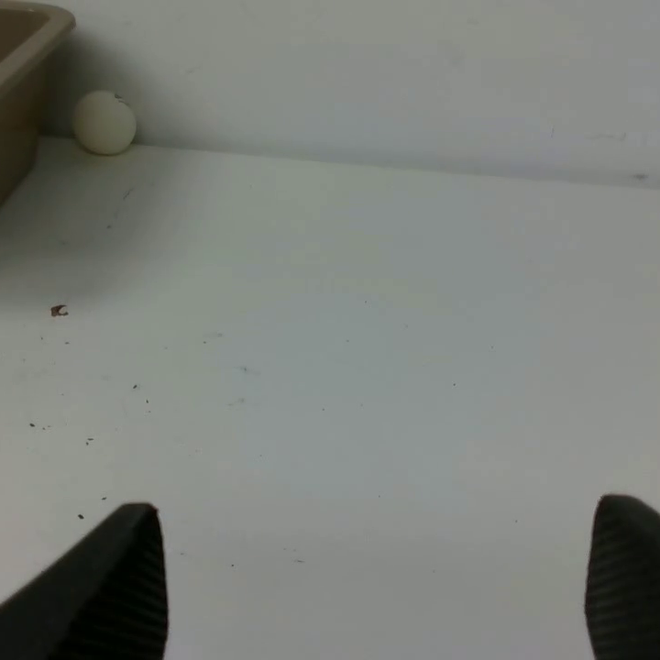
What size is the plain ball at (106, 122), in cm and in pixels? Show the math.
Real span ≈ 4.1 cm
Edge pixels: (72, 122), (137, 122)
Span in pixels = 137 − 72 = 65 px
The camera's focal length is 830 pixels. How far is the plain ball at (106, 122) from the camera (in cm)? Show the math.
Distance from the camera = focal length × real span / span in pixels = 830 × 4.1 / 65 = 52.4 cm
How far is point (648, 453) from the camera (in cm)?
35.6
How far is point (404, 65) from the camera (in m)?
0.547
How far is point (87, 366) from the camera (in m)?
0.381
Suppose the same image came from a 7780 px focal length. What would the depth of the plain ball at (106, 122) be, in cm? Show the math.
Distance from the camera = focal length × real span / span in pixels = 7780 × 4.1 / 65 = 490.7 cm
